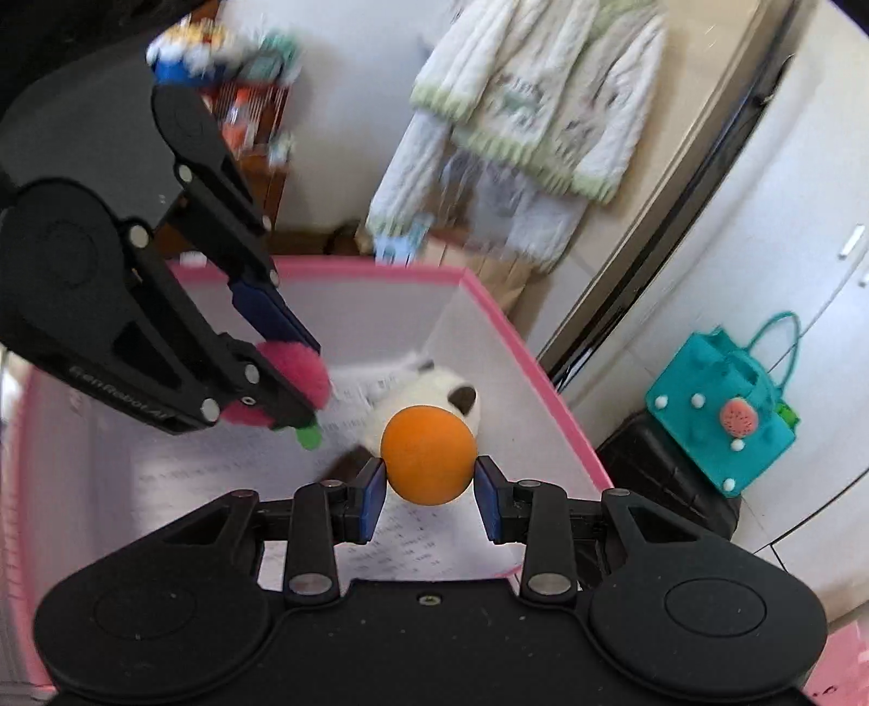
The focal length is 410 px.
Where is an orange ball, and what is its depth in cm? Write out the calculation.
Location: (427, 447)
Opposite edges: (428, 406), (428, 505)
Apparent size = 505 - 406 = 99 px
Actual size ≈ 3.7 cm
Distance = focal length · actual size / apparent size = 410 · 3.7 / 99 = 15.3 cm
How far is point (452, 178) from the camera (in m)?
1.333
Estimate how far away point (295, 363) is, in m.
0.170
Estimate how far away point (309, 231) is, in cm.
146.9
